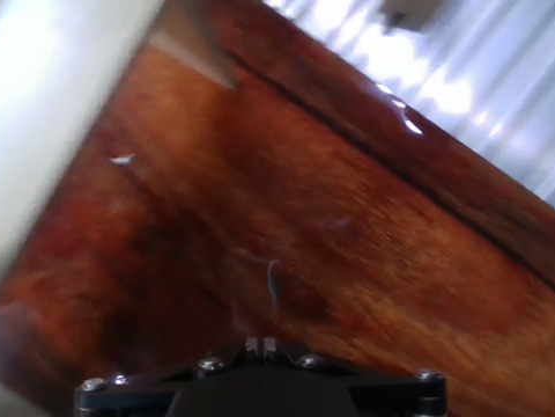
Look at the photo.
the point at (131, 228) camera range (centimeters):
53.5
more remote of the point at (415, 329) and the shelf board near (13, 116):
point at (415, 329)
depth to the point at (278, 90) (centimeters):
52.6
